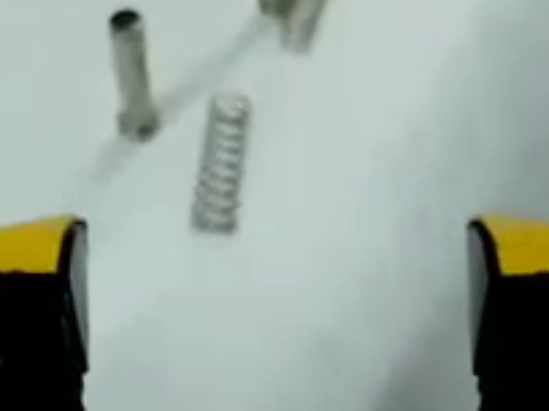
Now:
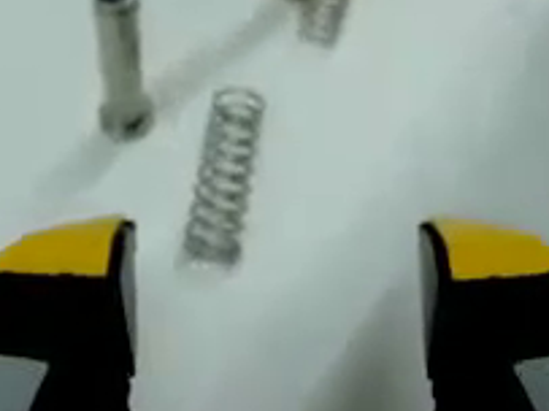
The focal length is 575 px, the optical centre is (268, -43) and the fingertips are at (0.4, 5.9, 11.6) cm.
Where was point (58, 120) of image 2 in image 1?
[82, 128]
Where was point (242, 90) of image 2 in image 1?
[232, 95]
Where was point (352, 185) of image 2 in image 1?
[329, 167]
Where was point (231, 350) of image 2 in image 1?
[231, 315]
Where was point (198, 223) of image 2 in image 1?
[201, 203]
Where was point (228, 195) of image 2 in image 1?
[225, 179]
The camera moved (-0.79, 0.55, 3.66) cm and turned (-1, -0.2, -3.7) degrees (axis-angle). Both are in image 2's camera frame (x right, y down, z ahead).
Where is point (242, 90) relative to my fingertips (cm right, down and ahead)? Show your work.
Same point in image 1: (232, 95)
Lens distortion: too large to triangulate
Estimated depth ≈ 18.7 cm
Right of the camera = (x - centre x) · depth / focal length = (242 - 268) · 18.7 / 575 = -0.8 cm
Down from the camera = (y - centre y) · depth / focal length = (90 - (-43)) · 18.7 / 575 = 4.3 cm
From the fingertips = (right, down, depth) - fingertips = (-0.8, 4.3, 18.7) - (0.4, 5.9, 11.6) = (-1.2, -1.6, 7.1) cm
Would closing now pinch that exact spot? no
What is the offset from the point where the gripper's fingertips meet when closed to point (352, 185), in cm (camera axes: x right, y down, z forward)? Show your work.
Same point in image 1: (329, 167)
Lens distortion: too large to triangulate
Estimated depth ≈ 16.5 cm
Right of the camera ≈ 2.6 cm
Down from the camera ≈ 7.0 cm
From the fingertips = (right, down, depth) - fingertips = (2.6, 7.0, 16.5) - (0.4, 5.9, 11.6) = (2.2, 1.1, 4.9) cm
Would closing now pinch that exact spot? no
